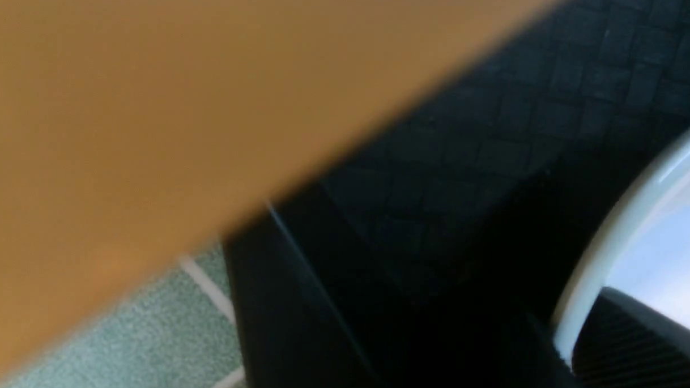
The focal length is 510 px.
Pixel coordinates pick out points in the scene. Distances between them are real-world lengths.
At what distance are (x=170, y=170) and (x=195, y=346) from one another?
1.45 inches

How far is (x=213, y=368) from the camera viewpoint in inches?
4.22

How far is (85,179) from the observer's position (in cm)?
9.2

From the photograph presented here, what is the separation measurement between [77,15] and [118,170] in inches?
1.05

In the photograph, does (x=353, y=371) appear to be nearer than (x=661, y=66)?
Yes

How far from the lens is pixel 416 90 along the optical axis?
0.331ft

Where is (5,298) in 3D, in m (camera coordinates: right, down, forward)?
(-0.063, 0.019, 0.095)

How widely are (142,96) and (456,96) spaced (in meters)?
0.06

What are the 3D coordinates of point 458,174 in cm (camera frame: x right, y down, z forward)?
(2.4, -0.4, 10.7)

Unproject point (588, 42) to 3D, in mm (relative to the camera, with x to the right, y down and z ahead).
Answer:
(50, -31, 106)

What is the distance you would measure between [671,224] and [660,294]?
0.73 inches

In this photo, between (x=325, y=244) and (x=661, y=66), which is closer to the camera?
(x=325, y=244)

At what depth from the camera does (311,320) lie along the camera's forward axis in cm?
8.5

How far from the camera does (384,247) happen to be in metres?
0.11

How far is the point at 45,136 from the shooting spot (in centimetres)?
9.0

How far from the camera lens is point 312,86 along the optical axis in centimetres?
9.7

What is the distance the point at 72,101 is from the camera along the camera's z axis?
0.09 metres

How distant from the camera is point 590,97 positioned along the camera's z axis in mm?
109

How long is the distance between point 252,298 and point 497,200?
5.6 centimetres

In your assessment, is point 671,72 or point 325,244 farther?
point 671,72

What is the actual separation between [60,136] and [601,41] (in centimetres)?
10.6
